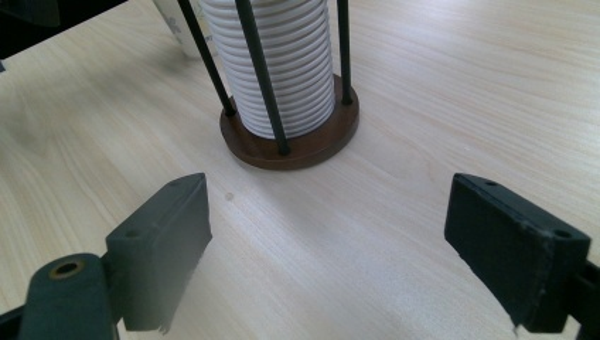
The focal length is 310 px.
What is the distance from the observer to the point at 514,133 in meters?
0.205

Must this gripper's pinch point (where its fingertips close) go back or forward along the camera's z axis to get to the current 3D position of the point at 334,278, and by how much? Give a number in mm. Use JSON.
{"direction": "forward", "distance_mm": 51}

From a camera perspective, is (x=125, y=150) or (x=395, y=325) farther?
(x=125, y=150)

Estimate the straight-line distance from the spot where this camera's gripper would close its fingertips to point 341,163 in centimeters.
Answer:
10.0

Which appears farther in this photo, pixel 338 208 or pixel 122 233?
pixel 338 208

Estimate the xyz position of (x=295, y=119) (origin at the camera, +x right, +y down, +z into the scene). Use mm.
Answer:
(-3, -33, 203)

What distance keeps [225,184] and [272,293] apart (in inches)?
3.27

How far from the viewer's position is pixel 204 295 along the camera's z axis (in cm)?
16.8

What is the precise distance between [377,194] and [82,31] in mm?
451

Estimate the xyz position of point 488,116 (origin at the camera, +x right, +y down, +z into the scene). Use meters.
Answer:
(0.134, -0.037, 0.217)

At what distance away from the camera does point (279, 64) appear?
17.3 cm

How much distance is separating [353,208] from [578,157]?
141 mm

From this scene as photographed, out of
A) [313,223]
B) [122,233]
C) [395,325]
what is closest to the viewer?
[122,233]

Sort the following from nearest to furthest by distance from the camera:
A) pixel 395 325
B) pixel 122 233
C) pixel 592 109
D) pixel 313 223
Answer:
pixel 122 233 → pixel 395 325 → pixel 313 223 → pixel 592 109

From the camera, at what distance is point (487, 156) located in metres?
0.197

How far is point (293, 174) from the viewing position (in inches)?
8.25

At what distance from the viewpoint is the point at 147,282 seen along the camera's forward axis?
0.066 m

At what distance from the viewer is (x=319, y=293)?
0.160 metres

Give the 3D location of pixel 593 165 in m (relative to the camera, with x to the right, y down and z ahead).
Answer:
(0.176, -0.003, 0.183)

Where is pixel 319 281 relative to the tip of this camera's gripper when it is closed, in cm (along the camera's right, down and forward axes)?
(0.2, 5.3, 5.1)

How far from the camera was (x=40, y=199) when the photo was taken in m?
0.232

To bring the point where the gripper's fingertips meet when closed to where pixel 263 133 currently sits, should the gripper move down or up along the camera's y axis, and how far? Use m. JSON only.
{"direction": "up", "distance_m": 0.031}

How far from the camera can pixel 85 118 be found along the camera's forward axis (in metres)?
0.287

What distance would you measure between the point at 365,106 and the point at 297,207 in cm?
10.2

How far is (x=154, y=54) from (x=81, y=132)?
12.2 centimetres

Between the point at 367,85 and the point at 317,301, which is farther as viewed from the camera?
the point at 367,85

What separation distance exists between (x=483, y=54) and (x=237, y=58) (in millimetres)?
213
